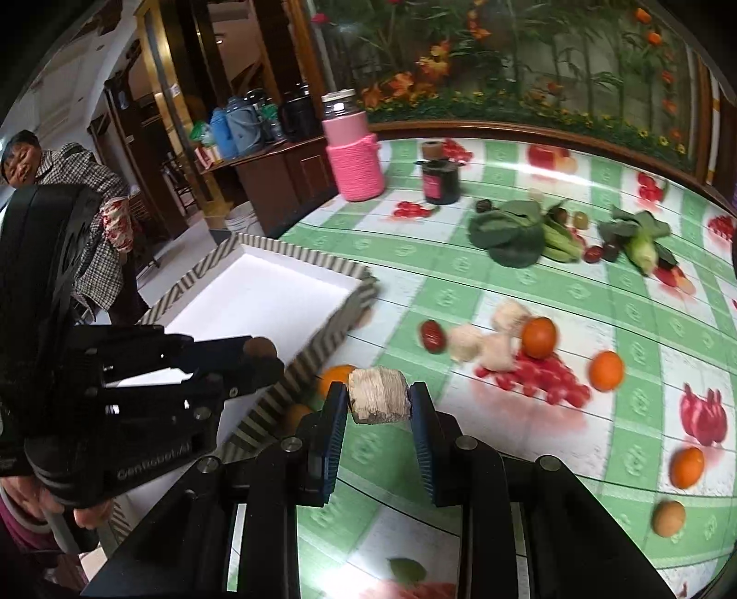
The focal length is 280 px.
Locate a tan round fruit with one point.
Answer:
[669, 519]

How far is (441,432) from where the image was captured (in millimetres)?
86

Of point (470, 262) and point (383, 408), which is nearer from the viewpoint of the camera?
point (383, 408)

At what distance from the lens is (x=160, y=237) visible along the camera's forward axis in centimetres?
290.1

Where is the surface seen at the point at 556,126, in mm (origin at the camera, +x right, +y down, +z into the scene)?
(714, -758, 760)

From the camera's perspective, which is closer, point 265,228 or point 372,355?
point 372,355

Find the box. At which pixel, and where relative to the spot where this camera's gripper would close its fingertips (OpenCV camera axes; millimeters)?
[267,295], offset (-121, -61, 168)

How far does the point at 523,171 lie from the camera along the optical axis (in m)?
0.394

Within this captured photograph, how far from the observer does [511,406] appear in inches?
6.91

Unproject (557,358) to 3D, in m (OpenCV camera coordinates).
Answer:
(0.144, 0.032, 0.190)

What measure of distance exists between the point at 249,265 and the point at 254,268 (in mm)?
14

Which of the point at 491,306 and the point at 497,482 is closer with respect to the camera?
the point at 497,482

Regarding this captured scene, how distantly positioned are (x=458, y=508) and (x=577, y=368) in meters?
0.139

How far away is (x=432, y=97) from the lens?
3.046ft

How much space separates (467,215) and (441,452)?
0.345 m

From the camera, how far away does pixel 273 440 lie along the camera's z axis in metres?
0.190

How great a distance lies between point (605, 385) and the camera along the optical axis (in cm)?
15.1

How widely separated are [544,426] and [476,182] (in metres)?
0.409

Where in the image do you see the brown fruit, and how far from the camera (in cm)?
(260, 347), 15.8 cm

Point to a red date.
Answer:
[432,337]

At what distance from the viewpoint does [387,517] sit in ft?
0.465
